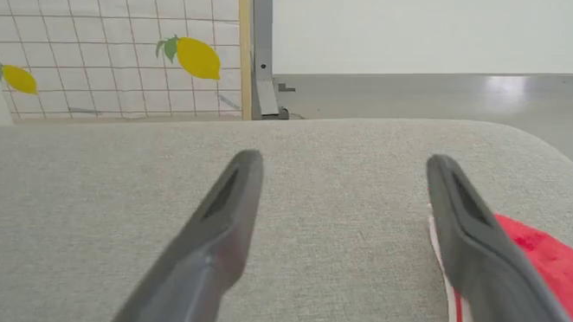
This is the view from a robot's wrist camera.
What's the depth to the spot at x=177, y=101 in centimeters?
about 91.2 centimetres

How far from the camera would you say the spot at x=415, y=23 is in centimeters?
about 102.8 centimetres

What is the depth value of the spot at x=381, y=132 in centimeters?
about 39.7 centimetres

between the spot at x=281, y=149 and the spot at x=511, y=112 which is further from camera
the spot at x=511, y=112

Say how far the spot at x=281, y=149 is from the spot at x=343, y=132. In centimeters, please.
about 6.5 centimetres

